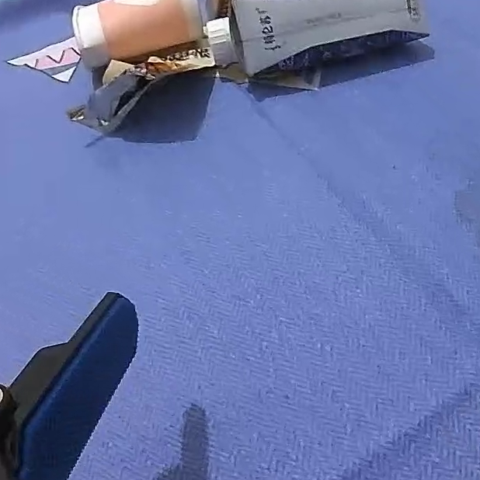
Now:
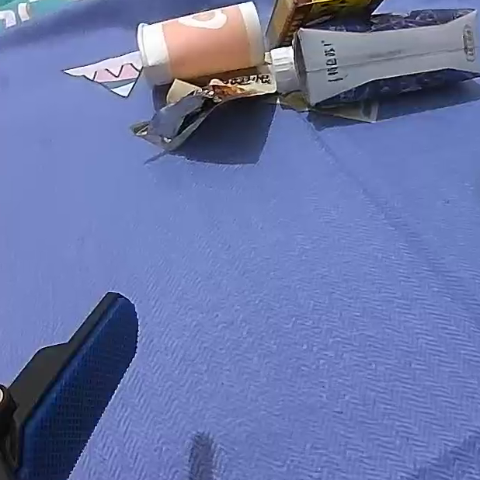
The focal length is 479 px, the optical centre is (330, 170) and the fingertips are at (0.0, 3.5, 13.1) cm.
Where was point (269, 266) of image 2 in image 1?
[209, 246]
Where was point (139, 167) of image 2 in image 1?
[80, 152]
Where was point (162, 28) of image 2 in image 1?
[97, 8]
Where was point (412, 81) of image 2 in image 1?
[353, 45]
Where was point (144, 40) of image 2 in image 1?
[80, 22]
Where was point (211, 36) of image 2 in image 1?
[147, 12]
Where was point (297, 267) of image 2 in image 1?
[238, 246]
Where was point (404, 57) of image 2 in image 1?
[344, 21]
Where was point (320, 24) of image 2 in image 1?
out of view
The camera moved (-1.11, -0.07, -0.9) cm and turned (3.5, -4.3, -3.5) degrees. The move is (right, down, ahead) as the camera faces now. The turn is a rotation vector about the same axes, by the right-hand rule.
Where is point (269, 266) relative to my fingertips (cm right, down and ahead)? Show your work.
Match in image 1: (209, 246)
Lens distortion: too large to triangulate
Estimated depth ≈ 19.3 cm
Right of the camera = (x - centre x) * depth / focal length = (269 - 330) * 19.3 / 479 = -2.5 cm
Down from the camera = (y - centre y) * depth / focal length = (266 - 170) * 19.3 / 479 = 3.9 cm
Offset = (right, down, depth) - fingertips = (-2.5, 3.9, 19.3) - (0.0, 3.5, 13.1) = (-2.5, 0.4, 6.2) cm
Is that point where the fingertips would close? no
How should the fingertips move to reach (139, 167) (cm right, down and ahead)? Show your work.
Match in image 1: (80, 152)
Lens distortion: too large to triangulate
Estimated depth ≈ 24.7 cm
Right of the camera ≈ -10.4 cm
Down from the camera ≈ -0.2 cm
Offset = (right, down, depth) - fingertips = (-10.4, -0.2, 24.7) - (0.0, 3.5, 13.1) = (-10.4, -3.7, 11.6) cm
Is that point where the fingertips would close? no
